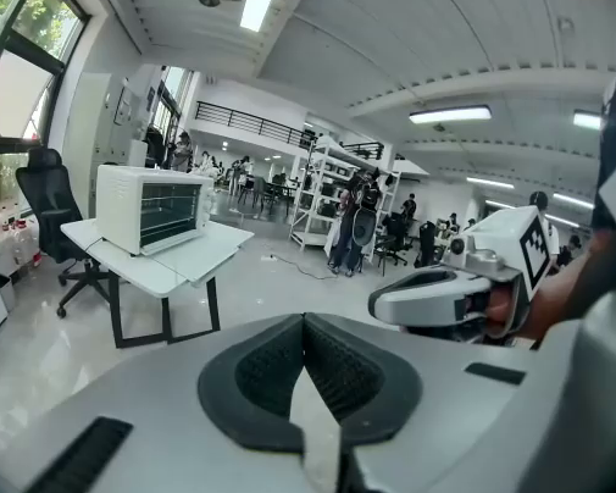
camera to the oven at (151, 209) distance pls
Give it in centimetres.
roughly 51 centimetres

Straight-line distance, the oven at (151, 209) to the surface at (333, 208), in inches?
roughly 128 inches

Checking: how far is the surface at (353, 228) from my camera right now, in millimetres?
roughly 2352 millimetres

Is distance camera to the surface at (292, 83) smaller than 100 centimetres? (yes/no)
no

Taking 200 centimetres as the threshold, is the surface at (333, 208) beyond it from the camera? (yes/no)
yes

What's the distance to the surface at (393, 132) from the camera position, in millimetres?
roughly 3591 millimetres

